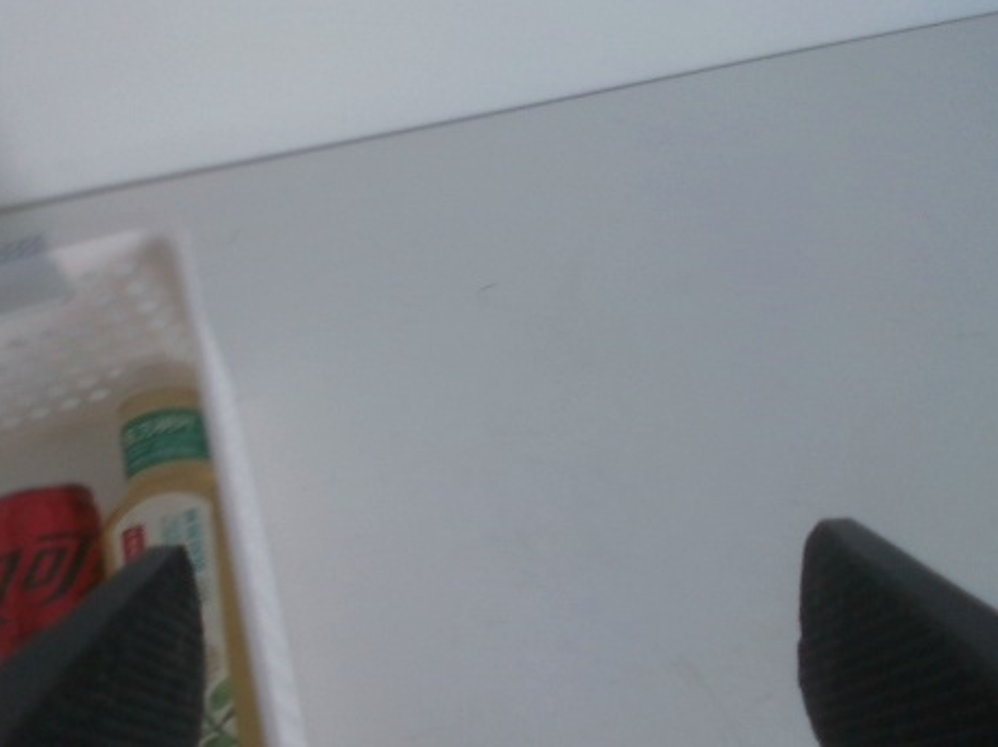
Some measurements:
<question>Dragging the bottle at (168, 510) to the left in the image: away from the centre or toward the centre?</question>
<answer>Away from the centre.</answer>
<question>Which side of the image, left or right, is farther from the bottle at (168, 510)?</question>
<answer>Right.</answer>
